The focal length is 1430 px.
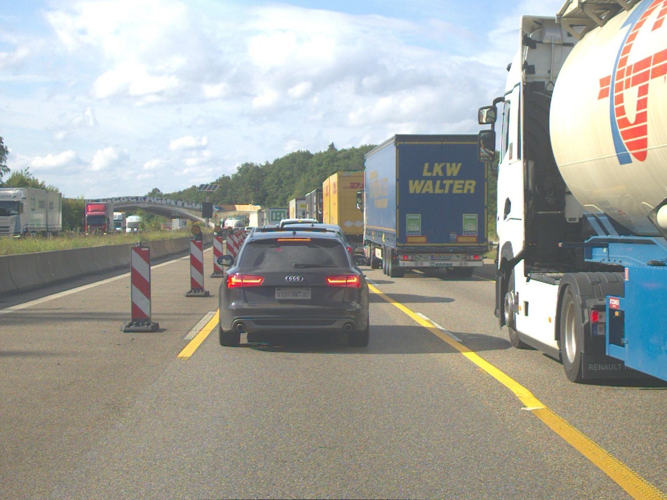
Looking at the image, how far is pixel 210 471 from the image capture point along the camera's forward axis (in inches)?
348

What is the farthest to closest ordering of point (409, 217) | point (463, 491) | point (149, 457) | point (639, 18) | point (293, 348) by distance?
point (409, 217)
point (293, 348)
point (639, 18)
point (149, 457)
point (463, 491)

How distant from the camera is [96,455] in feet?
30.7

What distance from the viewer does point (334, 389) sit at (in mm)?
13261

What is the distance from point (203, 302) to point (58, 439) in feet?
56.8

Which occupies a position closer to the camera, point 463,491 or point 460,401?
point 463,491

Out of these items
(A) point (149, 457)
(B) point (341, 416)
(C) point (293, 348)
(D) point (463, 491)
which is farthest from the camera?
(C) point (293, 348)

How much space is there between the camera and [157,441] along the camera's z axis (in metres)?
10.0

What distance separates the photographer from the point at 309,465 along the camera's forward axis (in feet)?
30.0

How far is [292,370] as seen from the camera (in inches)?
584

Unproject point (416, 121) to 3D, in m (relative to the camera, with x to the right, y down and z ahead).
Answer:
(2.26, -3.50, 39.17)

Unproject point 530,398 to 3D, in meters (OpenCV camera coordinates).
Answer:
(1.75, 1.31, 12.72)

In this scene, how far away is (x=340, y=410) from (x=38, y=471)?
3.59 metres

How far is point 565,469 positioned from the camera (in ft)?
29.5

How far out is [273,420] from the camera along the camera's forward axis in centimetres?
1117

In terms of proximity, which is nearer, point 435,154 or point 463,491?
point 463,491

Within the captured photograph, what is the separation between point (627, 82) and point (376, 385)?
3.81 meters

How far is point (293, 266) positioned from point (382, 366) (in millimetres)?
2155

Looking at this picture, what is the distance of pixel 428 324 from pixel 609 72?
971cm

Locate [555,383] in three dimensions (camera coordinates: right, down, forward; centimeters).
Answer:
(214, 128, 1383)

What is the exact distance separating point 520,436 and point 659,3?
399cm

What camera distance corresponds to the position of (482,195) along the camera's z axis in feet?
129

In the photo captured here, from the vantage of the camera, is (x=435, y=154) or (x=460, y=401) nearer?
(x=460, y=401)
